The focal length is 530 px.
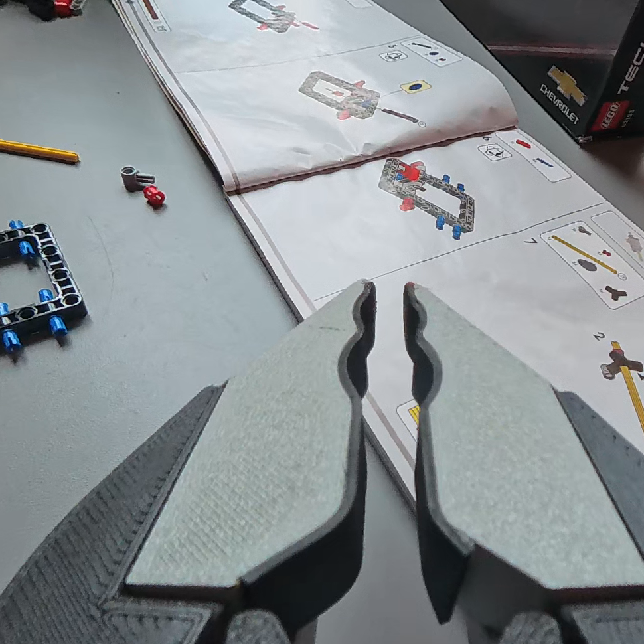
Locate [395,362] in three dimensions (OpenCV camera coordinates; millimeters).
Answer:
(31, 17, 215)

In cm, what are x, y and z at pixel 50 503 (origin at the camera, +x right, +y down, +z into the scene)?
(-8.6, 6.0, 18.4)

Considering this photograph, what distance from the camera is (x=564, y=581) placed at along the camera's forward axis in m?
0.060

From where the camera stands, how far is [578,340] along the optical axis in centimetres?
22.5

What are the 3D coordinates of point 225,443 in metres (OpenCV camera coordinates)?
(-0.014, 0.019, 0.086)

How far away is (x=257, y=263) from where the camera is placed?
0.257 m

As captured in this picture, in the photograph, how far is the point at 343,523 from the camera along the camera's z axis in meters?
0.071

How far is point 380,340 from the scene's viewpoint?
0.222 m

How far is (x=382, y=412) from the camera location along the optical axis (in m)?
0.201

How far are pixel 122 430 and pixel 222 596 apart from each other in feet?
0.489

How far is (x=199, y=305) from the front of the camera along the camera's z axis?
0.240 m

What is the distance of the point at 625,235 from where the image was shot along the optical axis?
0.271m

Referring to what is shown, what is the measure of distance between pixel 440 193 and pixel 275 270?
104mm

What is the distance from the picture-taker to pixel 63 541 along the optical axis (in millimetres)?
73

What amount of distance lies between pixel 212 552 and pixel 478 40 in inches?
18.03
